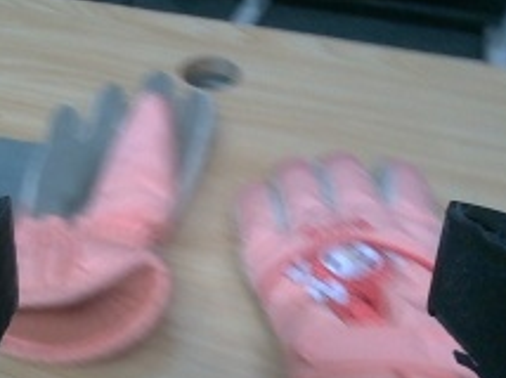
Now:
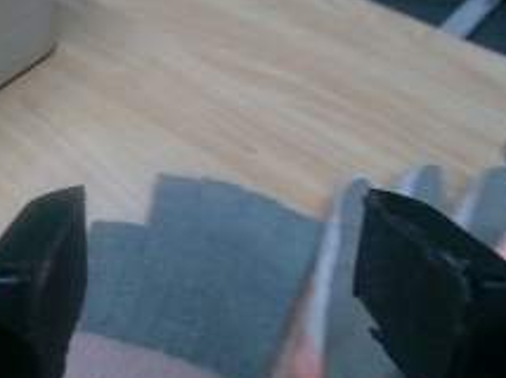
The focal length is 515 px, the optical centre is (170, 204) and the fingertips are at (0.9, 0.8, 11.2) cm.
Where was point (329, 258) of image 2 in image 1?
[44, 158]
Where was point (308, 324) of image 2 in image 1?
[25, 194]
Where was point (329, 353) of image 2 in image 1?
[34, 201]
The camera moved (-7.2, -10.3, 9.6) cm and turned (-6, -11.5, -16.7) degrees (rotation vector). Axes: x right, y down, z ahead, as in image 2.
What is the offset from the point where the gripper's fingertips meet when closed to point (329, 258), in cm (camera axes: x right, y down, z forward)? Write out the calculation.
Same point in image 1: (44, 158)
Lens distortion: small
Corrected for the turn = (44, 158) rotated by (6, 11.5, 16.7) degrees = (173, 86)
Parallax in y = 86 − 258 = -172 px
Pixels from centre = 86 − 204 = -118 px
Depth = (focal length × move down − pixels from centre × move ahead) ÷ parallax = (515 × (-10.3) − (-118) × 9.6) ÷ (-172) = (-5304.5 − (-1132.8)) ÷ (-172) = -4171.7 ÷ (-172) = 24.3 cm
Right of the camera = (x − centre x) × depth ÷ focal length = (329 − 170) × 24.3 ÷ 515 = 7.5 cm
Down from the camera = (y − centre y) × depth ÷ focal length = (258 − 204) × 24.3 ÷ 515 = 2.5 cm
From the fingertips = (right, down, depth) − fingertips = (7.5, 2.5, 24.3) − (0.9, 0.8, 11.2) = (6.6, 1.7, 13.1) cm
Would closing now pinch that exact spot? no
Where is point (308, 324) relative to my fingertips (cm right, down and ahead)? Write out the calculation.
Same point in image 1: (25, 194)
Lens distortion: small
Corrected for the turn = (25, 194) rotated by (6, 11.5, 16.7) degrees = (146, 116)
Parallax in y = 116 − 324 = -208 px
Pixels from centre = 116 − 204 = -88 px
Depth = (focal length × move down − pixels from centre × move ahead) ÷ parallax = (515 × (-10.3) − (-88) × 9.6) ÷ (-208) = (-5304.5 − (-844.8)) ÷ (-208) = -4459.7 ÷ (-208) = 21.4 cm
Right of the camera = (x − centre x) × depth ÷ focal length = (308 − 170) × 21.4 ÷ 515 = 5.7 cm
Down from the camera = (y − centre y) × depth ÷ focal length = (324 − 204) × 21.4 ÷ 515 = 5.0 cm
From the fingertips = (right, down, depth) − fingertips = (5.7, 5.0, 21.4) − (0.9, 0.8, 11.2) = (4.8, 4.2, 10.2) cm
Would closing now pinch that exact spot? no
